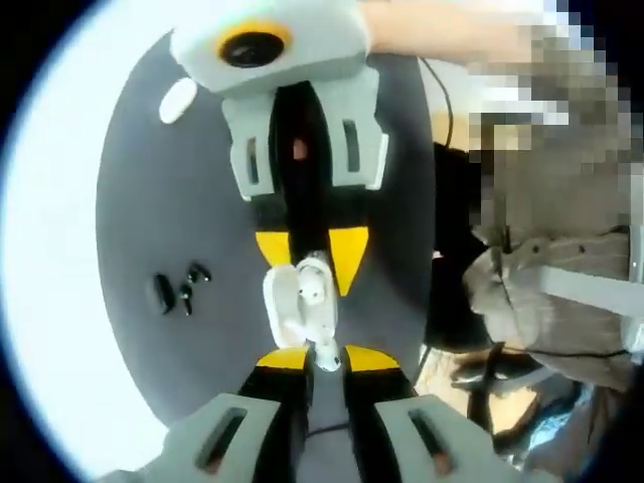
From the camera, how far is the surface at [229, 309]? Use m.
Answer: 0.184 m or so.
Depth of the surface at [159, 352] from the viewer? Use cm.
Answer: The surface at [159, 352] sits about 24.0 cm away.
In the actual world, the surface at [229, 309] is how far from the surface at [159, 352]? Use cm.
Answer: It comes to 22.7 cm.
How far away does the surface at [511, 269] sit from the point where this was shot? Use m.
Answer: I'd estimate 0.223 m.
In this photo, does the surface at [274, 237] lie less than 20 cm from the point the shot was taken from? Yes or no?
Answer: yes
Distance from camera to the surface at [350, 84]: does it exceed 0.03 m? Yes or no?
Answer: yes
